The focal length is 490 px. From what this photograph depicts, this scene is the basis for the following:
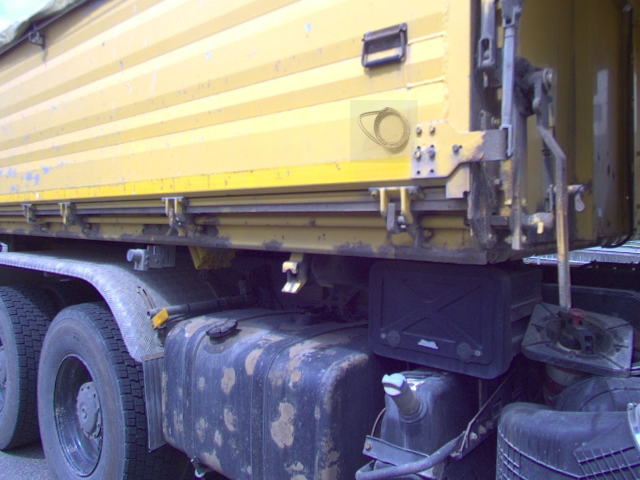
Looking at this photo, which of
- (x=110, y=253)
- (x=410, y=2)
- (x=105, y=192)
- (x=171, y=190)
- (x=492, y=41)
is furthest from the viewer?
(x=110, y=253)

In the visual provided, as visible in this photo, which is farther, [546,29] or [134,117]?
[134,117]

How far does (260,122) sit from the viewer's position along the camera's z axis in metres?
1.84

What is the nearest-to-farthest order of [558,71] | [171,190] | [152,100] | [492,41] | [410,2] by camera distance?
1. [492,41]
2. [410,2]
3. [558,71]
4. [152,100]
5. [171,190]

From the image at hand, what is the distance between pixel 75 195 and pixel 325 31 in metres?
1.78

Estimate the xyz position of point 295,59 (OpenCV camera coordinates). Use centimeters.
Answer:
(-7, -52, 145)

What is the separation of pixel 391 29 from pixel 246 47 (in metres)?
0.46

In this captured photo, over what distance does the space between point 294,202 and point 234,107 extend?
62 centimetres

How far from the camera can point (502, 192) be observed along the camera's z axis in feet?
3.37

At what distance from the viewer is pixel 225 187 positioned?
1612mm

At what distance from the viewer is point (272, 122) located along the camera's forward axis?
1823 mm

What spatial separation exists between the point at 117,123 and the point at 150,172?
0.22 meters

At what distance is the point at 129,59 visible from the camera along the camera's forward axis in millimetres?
1666

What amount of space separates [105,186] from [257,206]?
3.92 feet

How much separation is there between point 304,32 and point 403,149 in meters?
0.47

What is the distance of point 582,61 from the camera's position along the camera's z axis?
122 cm

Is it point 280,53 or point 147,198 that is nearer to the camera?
point 280,53

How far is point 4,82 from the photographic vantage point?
2.89 meters

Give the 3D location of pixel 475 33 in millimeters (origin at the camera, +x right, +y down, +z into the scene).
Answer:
(347, -450, 1087)

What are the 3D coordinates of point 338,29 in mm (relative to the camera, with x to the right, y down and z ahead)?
(48, -558, 1320)

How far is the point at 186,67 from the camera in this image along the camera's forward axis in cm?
156

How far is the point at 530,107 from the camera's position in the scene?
109cm

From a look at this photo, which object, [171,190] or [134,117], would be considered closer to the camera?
[134,117]
